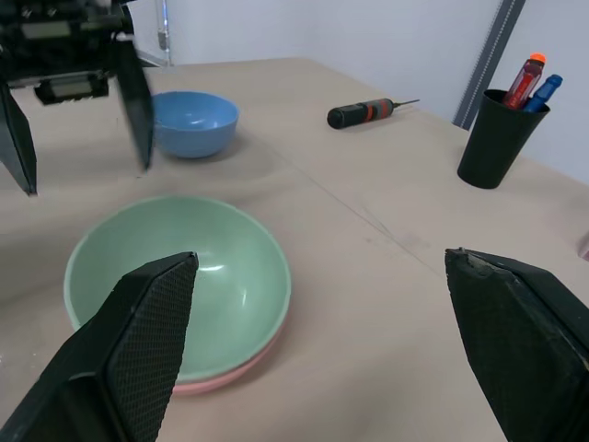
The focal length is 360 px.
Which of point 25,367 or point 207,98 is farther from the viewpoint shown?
point 207,98

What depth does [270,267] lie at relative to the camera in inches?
10.83

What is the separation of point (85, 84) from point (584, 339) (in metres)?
0.230

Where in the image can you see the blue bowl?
[193,121]

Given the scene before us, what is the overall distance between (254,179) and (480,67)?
636mm

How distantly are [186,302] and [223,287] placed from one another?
212 millimetres

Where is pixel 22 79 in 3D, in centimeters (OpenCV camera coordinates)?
(-13.0, -7.0, 17.6)

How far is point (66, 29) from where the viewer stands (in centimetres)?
17.5

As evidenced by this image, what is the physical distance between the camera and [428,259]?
369mm

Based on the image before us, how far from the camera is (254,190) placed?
426mm

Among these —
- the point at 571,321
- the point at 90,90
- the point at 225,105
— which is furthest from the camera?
the point at 225,105

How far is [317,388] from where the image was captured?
0.249 meters

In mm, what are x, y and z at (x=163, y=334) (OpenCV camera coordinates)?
(-27, 24, 76)

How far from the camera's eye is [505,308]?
0.071 meters

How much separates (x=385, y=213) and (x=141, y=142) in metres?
0.288

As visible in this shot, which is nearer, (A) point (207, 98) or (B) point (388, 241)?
(B) point (388, 241)

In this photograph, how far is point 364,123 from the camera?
63.2cm

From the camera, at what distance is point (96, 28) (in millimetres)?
182
